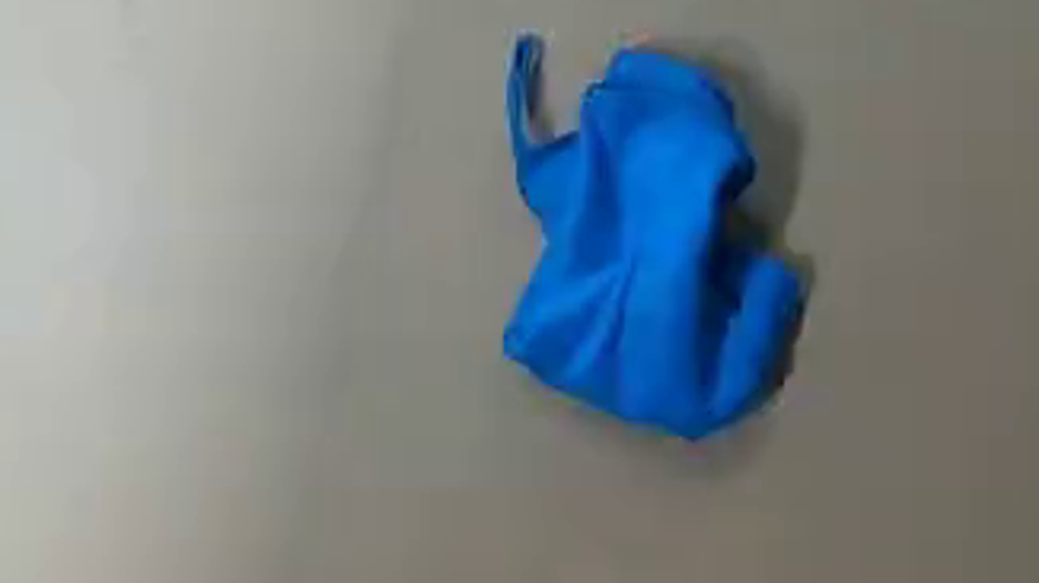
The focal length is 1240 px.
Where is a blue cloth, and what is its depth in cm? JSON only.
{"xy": [654, 320], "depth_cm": 50.2}
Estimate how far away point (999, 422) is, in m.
0.55
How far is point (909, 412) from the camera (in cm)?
55.1
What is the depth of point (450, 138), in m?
0.53
